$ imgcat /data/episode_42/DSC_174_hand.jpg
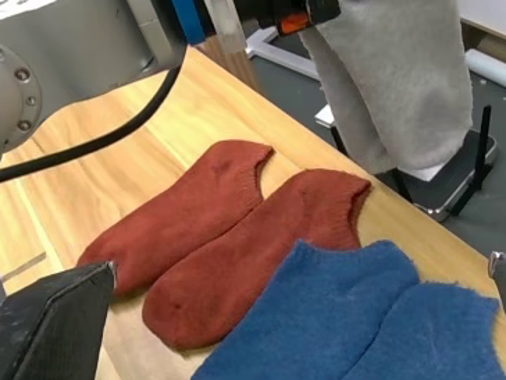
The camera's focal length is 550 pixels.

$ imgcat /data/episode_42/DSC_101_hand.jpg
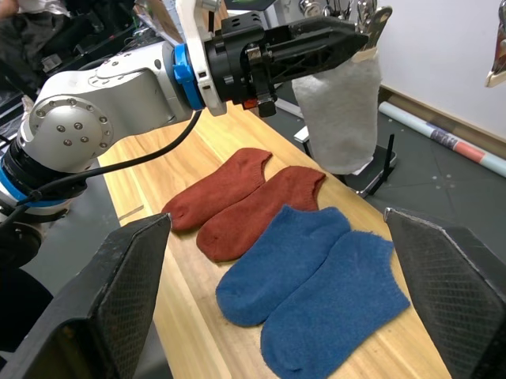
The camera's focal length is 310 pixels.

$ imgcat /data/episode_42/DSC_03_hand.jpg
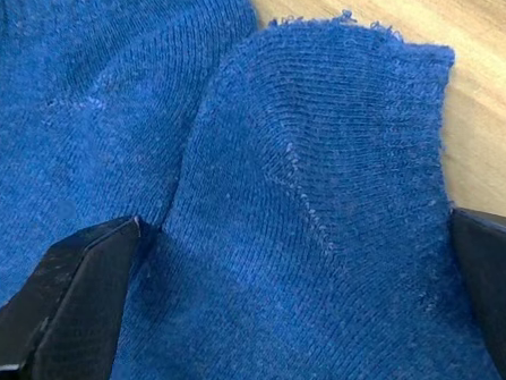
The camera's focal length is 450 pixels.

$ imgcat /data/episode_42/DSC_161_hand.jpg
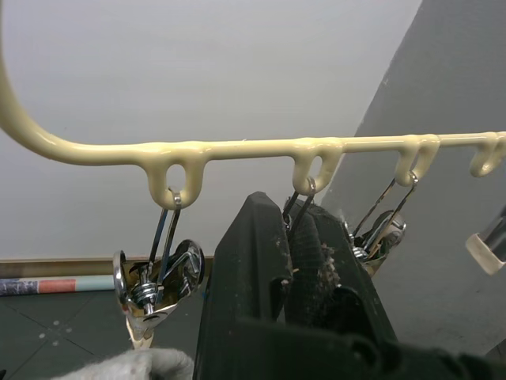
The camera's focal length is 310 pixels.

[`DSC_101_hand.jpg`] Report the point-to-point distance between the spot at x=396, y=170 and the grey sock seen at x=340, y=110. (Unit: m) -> Estimated: 0.879 metres.
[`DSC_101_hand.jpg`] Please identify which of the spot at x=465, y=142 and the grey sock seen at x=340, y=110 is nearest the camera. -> Going with the grey sock seen at x=340, y=110.
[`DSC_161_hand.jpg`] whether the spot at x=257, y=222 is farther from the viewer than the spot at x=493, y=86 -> Nope
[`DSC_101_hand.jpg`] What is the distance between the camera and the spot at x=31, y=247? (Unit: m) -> Close to 0.276 metres.
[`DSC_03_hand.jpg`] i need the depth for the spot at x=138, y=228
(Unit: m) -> It's about 0.099 metres away.
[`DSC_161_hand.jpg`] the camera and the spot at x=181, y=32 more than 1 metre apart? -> Nope
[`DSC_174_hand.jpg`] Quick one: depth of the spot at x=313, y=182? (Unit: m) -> Its depth is about 0.422 metres.
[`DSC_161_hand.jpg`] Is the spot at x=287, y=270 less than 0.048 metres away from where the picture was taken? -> Nope
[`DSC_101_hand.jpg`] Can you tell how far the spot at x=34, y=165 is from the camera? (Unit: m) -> Estimated at 0.236 metres.
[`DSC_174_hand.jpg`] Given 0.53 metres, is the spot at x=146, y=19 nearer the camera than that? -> Yep
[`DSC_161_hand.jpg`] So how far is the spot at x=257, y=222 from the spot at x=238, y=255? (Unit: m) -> The distance is about 0.010 metres.
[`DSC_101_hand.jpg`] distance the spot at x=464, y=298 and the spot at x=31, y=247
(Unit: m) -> 0.325 metres
